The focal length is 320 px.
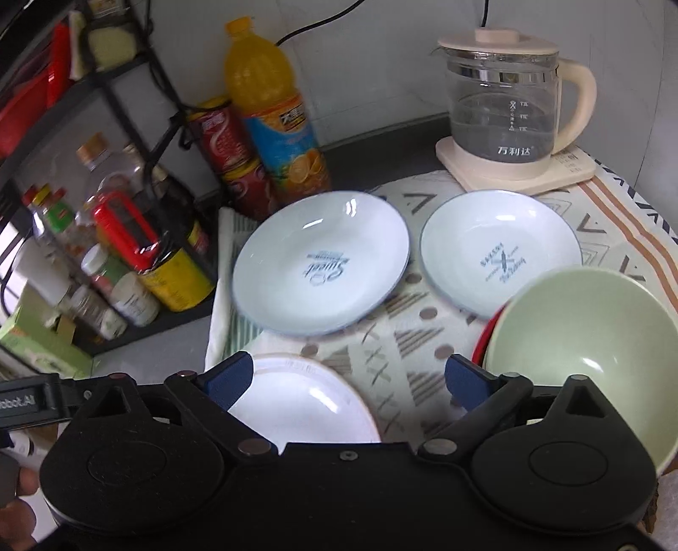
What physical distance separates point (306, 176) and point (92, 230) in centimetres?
30.4

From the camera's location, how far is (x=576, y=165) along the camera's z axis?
1.140 feet

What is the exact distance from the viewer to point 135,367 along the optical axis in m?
0.37

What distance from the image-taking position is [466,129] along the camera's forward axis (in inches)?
13.57

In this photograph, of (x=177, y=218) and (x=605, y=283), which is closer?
(x=605, y=283)

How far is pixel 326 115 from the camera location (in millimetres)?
439

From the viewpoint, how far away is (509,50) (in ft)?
0.74

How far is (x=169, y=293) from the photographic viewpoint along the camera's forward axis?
338 mm

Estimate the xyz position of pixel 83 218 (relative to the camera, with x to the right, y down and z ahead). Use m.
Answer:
(-0.326, -0.076, 0.281)

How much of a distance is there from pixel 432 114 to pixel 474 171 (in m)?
0.16

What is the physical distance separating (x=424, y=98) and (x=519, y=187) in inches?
8.77

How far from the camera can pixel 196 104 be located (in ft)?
1.18

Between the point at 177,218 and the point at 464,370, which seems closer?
the point at 464,370

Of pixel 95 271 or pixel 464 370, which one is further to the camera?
pixel 95 271

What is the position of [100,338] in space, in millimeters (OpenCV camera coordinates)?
(-402, 94, 390)

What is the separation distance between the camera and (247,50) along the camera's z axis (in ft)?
0.91

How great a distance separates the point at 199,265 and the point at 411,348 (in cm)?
23.7

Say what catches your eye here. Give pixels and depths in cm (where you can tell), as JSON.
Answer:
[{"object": "patterned cloth", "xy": [407, 352], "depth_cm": 28.6}, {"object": "pale green bowl", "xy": [589, 343], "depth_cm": 19.2}, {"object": "orange juice bottle", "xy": [271, 110], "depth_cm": 32.7}, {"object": "glass kettle", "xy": [509, 110]}]
